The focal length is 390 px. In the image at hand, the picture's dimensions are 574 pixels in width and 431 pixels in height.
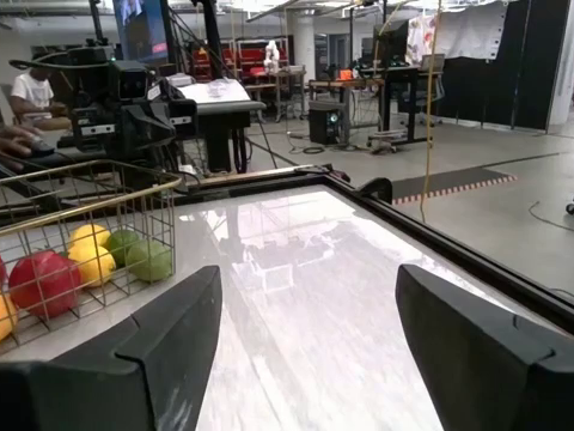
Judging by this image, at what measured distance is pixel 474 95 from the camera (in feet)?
16.227

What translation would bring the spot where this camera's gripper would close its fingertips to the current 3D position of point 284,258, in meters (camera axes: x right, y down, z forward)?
(-0.010, 0.038, 0.412)

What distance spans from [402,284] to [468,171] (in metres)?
3.798

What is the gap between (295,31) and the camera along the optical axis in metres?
4.903

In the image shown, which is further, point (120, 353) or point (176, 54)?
point (176, 54)

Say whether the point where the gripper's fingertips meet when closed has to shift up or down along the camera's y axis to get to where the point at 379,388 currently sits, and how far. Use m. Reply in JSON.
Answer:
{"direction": "down", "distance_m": 0.119}

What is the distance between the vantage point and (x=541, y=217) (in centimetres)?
255.2

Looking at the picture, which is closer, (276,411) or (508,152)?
(276,411)

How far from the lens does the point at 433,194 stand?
300.7 centimetres

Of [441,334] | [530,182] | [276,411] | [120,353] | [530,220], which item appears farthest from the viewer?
[530,182]

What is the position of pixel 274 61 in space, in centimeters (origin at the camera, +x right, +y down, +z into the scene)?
(-16.3, -192.9, 484.9)

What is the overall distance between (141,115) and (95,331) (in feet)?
0.949

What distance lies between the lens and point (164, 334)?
0.218 feet

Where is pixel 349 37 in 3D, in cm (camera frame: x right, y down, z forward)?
(78.7, -224.1, 490.8)

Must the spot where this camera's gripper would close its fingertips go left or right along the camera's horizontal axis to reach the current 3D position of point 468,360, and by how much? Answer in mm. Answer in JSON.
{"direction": "right", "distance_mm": 29}

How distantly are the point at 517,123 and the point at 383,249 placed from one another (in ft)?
16.701

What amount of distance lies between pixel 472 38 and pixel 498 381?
5118 millimetres

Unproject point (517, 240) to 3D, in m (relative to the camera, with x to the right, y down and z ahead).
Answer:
(1.318, 0.141, 2.261)

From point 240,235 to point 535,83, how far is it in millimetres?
5096

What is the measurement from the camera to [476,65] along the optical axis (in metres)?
4.809

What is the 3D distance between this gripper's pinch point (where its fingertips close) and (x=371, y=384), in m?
0.244

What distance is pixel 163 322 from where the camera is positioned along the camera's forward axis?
7.0 centimetres

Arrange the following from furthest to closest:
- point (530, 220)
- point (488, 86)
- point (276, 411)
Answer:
point (488, 86), point (530, 220), point (276, 411)

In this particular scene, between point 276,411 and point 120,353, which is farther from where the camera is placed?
point 276,411

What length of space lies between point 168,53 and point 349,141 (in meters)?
3.870

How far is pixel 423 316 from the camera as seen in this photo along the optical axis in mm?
92

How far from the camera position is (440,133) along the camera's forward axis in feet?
16.894
